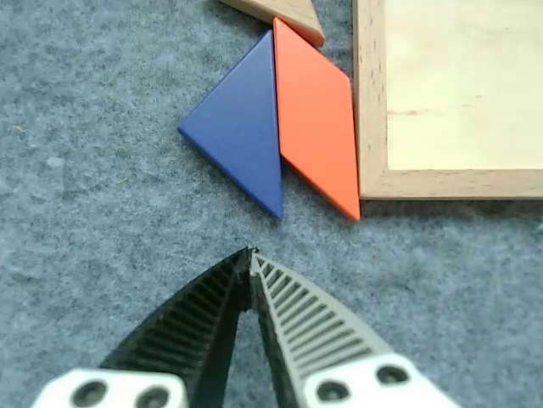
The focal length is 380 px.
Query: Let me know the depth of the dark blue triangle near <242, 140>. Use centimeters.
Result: 12.7
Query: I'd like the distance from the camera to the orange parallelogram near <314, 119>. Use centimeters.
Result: 12.7
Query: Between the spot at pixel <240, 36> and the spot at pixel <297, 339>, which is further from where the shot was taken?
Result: spot at pixel <240, 36>
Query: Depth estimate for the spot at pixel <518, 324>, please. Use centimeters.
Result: 12.9
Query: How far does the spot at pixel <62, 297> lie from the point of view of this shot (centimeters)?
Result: 13.3
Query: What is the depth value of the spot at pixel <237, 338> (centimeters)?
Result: 13.1
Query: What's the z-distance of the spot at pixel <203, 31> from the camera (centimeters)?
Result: 14.0
